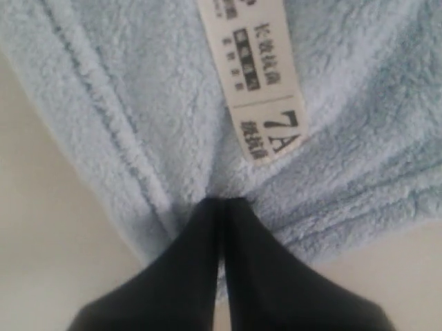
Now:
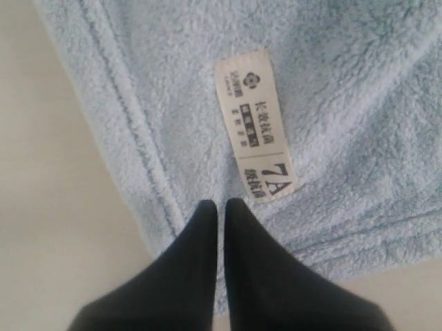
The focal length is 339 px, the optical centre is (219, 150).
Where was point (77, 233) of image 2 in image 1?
out of view
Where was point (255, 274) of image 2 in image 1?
on the gripper
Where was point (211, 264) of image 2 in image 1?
on the gripper
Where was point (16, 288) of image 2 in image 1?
out of view
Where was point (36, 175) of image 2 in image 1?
out of view
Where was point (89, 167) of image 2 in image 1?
out of view
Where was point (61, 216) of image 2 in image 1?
out of view
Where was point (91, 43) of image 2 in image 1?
out of view
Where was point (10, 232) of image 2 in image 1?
out of view
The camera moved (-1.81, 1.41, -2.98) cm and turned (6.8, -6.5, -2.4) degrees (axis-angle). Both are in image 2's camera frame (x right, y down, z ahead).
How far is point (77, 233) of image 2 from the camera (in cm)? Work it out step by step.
Same point in image 1: out of view, so can't triangulate
Estimated depth ≈ 16.1 cm
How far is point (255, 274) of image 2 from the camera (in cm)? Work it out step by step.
Same point in image 1: it moves with the camera, so can't triangulate
Estimated depth ≈ 6.9 cm
